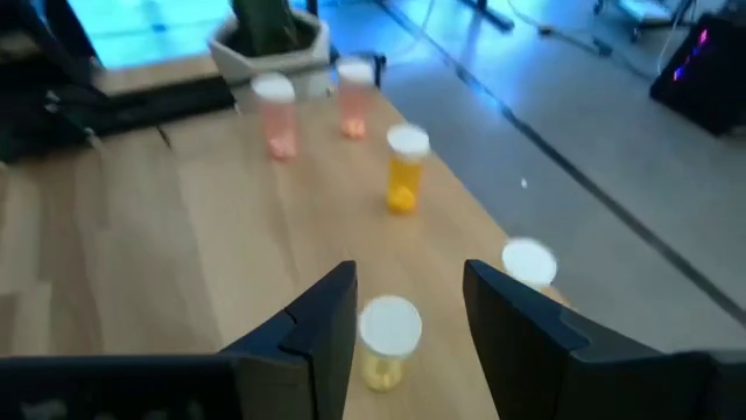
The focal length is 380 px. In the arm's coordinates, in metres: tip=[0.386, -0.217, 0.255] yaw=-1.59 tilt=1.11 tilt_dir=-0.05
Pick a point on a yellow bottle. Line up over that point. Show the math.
Yellow bottle: pixel (385, 338)
Where the gripper would land: (398, 352)
Error right in the image: about -0.005 m
Error up in the image: about 0.005 m
Image right, in the arm's axes = (cos(yaw), sin(yaw)) = (cos(-1.59), sin(-1.59)) = (-0.019, -1.000)
Image up, in the arm's axes = (-sin(yaw), cos(yaw)) = (1.000, -0.019)
Move = error right * image right + error up * image up = -0.005 * (-0.019, -1.000) + 0.005 * (1.000, -0.019) = (0.005, 0.005) m
New position = tip + move = (0.386, -0.217) + (0.005, 0.005) = (0.391, -0.212) m
Distance to move = sqrt(0.005^2 + 0.005^2) = 0.007 m
Lined up before the move (within 0.02 m)? 0.007 < 0.02, so yes
